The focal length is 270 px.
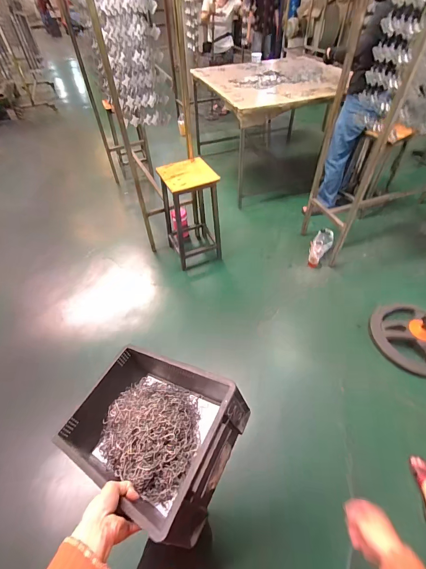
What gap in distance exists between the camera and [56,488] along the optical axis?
115.7 cm

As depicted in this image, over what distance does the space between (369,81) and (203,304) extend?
1.55 m

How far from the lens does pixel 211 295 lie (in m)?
1.90

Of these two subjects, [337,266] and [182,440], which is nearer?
[182,440]

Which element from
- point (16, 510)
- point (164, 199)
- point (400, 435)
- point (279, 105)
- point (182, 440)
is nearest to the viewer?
point (182, 440)

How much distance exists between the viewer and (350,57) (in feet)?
4.44

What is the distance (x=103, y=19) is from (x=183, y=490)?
1928mm

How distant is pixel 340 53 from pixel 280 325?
183.0 centimetres

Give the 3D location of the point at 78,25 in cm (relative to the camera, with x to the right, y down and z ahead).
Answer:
(-100.9, -194.0, 203.7)

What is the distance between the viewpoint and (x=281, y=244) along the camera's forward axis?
6.995ft

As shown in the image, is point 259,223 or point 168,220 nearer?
point 168,220

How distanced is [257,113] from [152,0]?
96.9cm

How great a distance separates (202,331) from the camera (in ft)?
5.66

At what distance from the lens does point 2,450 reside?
1335 millimetres

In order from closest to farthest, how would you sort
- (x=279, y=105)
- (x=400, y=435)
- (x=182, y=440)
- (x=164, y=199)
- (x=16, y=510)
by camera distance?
(x=182, y=440), (x=16, y=510), (x=400, y=435), (x=164, y=199), (x=279, y=105)

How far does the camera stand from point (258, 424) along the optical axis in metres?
1.43

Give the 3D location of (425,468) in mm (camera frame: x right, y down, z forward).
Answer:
(919, 792, 1175)

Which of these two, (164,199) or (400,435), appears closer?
(400,435)

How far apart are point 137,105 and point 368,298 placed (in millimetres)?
1970

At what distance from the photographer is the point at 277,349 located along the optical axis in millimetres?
1627

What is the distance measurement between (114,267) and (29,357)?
799mm

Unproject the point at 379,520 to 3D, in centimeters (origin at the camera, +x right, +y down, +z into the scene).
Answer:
(29.4, 41.6, 48.0)

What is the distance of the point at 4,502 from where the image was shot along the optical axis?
4.088ft
